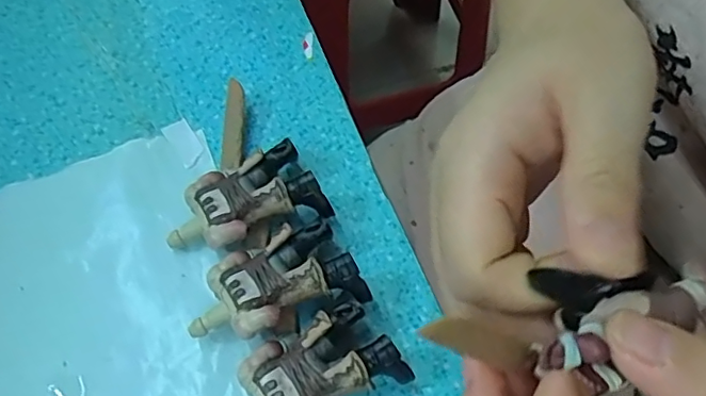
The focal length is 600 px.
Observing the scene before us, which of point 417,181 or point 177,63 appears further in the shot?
point 417,181

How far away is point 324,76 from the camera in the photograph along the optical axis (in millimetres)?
279

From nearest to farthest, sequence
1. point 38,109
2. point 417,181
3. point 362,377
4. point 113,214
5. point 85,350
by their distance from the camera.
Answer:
point 362,377 → point 85,350 → point 113,214 → point 38,109 → point 417,181

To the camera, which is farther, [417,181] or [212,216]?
[417,181]

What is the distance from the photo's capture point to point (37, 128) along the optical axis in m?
0.26

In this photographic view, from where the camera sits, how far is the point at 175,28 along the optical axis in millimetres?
290

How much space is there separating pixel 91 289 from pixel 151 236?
2.9 cm

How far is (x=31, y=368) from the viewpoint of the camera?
207 millimetres

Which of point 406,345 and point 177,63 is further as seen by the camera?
point 177,63

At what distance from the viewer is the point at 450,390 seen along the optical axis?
207 mm

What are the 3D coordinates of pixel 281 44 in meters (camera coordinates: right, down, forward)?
(-0.035, -0.074, 0.287)

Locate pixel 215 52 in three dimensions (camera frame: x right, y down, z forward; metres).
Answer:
(-0.065, -0.069, 0.283)

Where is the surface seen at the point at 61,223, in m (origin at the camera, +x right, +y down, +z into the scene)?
(-0.115, 0.010, 0.234)

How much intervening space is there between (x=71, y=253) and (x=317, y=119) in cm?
11.4

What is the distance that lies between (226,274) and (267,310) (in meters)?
0.02

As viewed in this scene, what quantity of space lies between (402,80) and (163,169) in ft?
3.57

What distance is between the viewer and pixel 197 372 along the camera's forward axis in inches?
8.17

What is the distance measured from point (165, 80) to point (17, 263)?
0.10m

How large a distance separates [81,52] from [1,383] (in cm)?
15.2

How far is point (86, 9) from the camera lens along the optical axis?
0.963ft

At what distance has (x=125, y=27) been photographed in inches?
11.37

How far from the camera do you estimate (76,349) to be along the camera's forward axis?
211 mm

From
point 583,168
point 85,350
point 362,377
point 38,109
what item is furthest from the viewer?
point 38,109
